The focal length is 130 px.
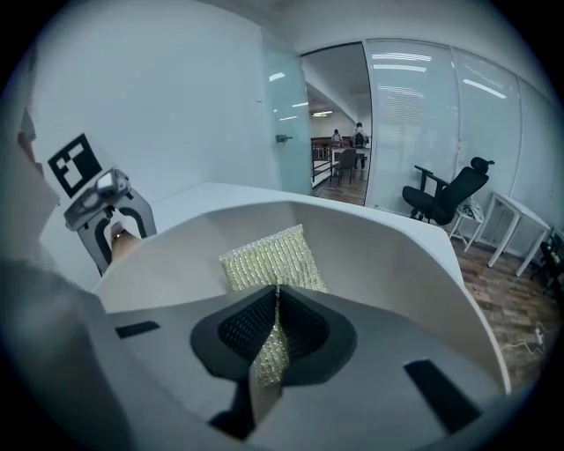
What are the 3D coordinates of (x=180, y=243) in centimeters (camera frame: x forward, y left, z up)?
(15.2, 13.4, -3.1)

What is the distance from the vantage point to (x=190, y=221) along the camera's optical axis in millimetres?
157

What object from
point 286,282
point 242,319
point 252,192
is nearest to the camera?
point 242,319

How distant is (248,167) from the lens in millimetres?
1215

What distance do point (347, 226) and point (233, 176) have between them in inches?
45.44

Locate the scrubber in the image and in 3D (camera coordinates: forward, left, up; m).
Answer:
(269, 261), at (0.122, 0.011, -0.039)

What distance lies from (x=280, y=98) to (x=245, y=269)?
72.46 inches

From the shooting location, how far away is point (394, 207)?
1579 millimetres

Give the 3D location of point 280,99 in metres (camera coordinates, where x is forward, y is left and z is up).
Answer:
(1.229, -0.004, 1.402)

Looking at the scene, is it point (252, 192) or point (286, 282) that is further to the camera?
point (252, 192)

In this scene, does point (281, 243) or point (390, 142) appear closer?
point (281, 243)

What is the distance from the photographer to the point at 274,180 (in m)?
1.53

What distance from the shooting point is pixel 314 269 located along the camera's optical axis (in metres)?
0.12

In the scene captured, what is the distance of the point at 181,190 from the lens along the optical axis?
0.78 metres

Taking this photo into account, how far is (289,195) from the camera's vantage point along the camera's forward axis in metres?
0.44

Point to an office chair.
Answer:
(445,195)

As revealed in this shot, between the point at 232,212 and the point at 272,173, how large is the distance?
1.42 meters

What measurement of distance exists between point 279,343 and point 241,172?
4.097ft

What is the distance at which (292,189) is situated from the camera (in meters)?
1.74
